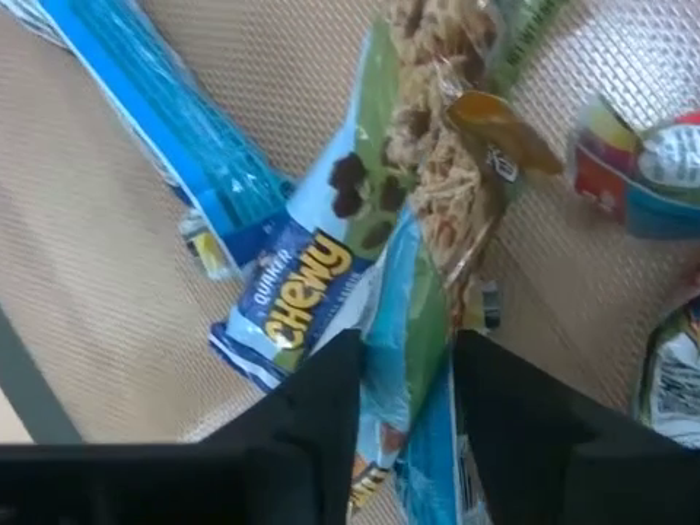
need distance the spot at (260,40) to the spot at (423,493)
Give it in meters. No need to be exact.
0.13 m.
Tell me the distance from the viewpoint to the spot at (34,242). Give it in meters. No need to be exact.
0.18 m.
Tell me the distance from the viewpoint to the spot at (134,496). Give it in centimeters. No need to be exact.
4 cm.
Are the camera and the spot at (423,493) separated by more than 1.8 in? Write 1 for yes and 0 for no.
1
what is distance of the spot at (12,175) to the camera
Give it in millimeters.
179 mm.
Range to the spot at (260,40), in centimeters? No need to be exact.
14 cm.
